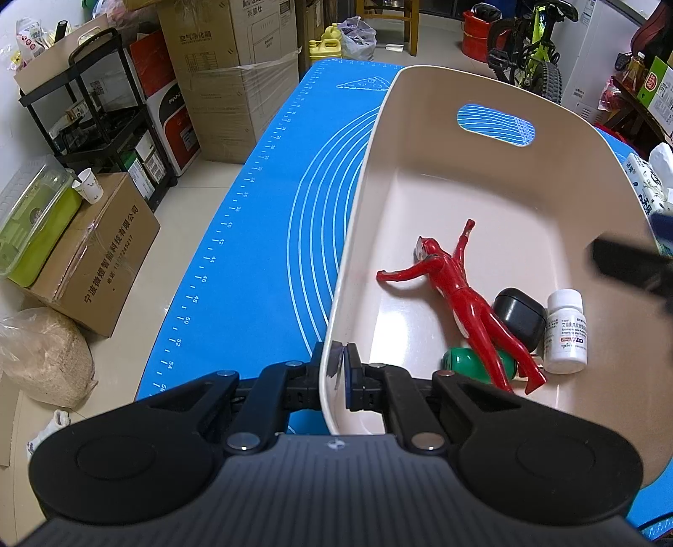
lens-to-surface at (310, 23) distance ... 1.058m.
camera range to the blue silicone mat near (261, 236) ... 0.274m.
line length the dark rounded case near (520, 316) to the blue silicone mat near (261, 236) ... 0.225m.
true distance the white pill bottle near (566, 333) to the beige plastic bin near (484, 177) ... 0.181m.
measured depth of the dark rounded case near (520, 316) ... 0.207m.
